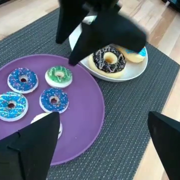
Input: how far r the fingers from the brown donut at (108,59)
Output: It measures 25.1 centimeters.
